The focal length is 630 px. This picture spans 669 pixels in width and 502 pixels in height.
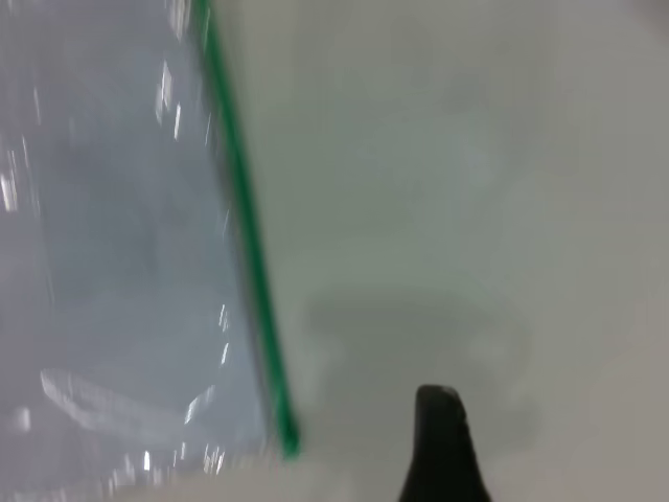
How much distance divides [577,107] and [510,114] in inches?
1.84

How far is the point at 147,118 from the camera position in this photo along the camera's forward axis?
404 mm

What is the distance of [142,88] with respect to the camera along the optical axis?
0.40 meters

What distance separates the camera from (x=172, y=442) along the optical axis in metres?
0.39

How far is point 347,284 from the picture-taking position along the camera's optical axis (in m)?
0.41

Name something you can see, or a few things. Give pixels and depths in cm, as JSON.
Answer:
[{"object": "zipper", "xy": [252, 236], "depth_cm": 40.6}]

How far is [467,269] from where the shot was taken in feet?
1.37

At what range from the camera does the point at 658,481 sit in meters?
0.42

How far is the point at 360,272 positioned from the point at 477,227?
8.4cm

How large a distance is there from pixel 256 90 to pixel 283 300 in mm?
137

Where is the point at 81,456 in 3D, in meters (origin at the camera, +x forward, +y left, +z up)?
(0.384, 0.148, -0.120)

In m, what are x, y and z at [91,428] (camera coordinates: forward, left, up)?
(0.387, 0.143, -0.104)

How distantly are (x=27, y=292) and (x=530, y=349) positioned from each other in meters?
0.32

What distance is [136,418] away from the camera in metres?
0.39

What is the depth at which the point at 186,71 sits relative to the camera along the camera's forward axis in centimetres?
40.8
